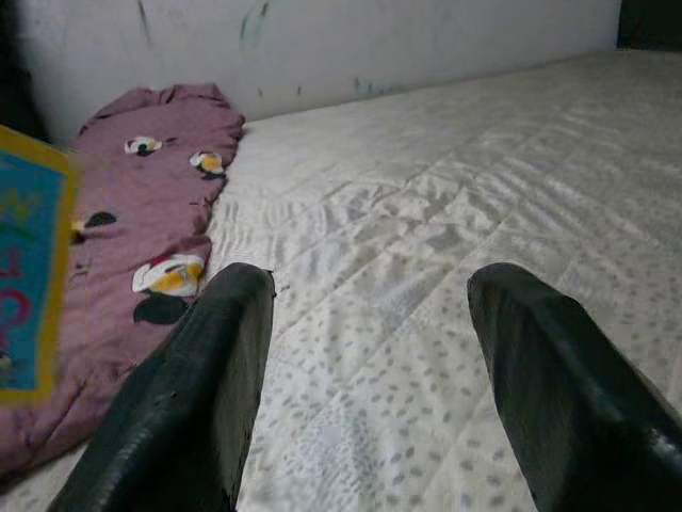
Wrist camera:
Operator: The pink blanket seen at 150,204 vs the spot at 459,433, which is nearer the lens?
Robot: spot at 459,433
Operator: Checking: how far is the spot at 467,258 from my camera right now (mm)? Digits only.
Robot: 475
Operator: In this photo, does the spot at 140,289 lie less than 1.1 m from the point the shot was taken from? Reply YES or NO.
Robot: YES.
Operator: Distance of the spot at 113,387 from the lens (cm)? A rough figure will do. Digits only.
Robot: 36
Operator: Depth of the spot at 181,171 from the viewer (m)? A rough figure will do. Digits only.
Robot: 0.88
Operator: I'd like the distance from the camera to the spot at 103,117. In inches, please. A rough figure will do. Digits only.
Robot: 49
